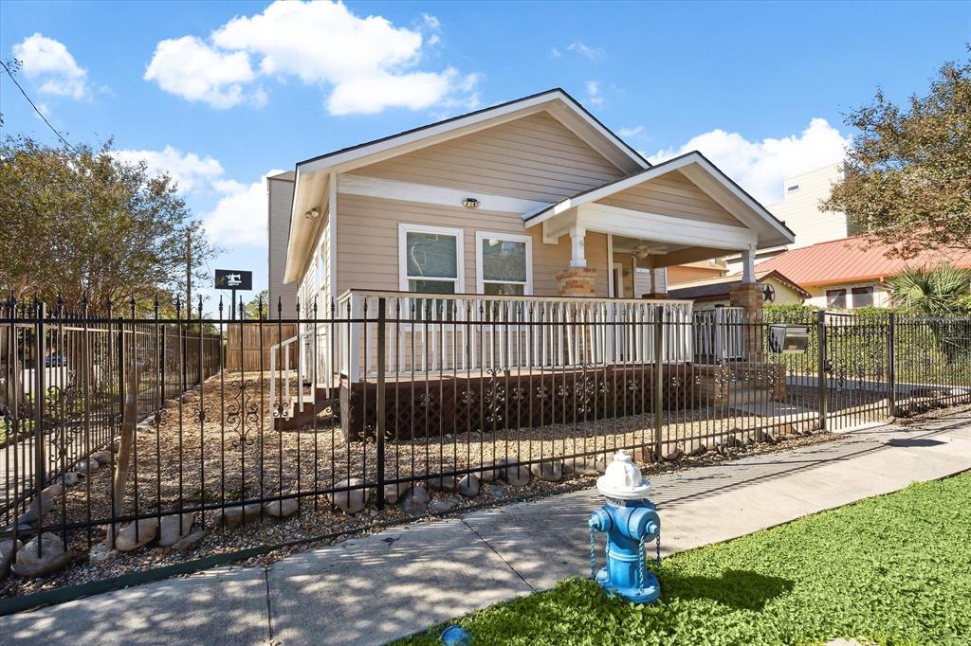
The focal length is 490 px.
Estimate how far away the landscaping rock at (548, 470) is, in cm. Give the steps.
Edge pixels: (530, 470), (562, 470)
True size ≈ 35.0 cm
Size in pixels = 562 − 530 = 32 px
Depth = focal length × true size ÷ size in pixels = 490 × 35.0 ÷ 32 = 535.9 cm
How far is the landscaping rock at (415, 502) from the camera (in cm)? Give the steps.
Edge pixels: (415, 485), (415, 515)
True size ≈ 27.6 cm
Size in pixels = 515 − 485 = 30 px
Depth = focal length × true size ÷ size in pixels = 490 × 27.6 ÷ 30 = 450.8 cm
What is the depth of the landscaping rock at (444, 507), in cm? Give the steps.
Edge pixels: (429, 508), (456, 505)
True size ≈ 24.8 cm
Size in pixels = √((456 − 429)² + (508 − 505)²) = 27 px
Depth = focal length × true size ÷ size in pixels = 490 × 24.8 ÷ 27 = 450.1 cm
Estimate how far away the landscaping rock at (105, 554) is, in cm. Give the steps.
Edge pixels: (89, 560), (117, 551)
True size ≈ 21.7 cm
Size in pixels = √((117 − 89)² + (560 − 551)²) = 29 px
Depth = focal length × true size ÷ size in pixels = 490 × 21.7 ÷ 29 = 366.7 cm
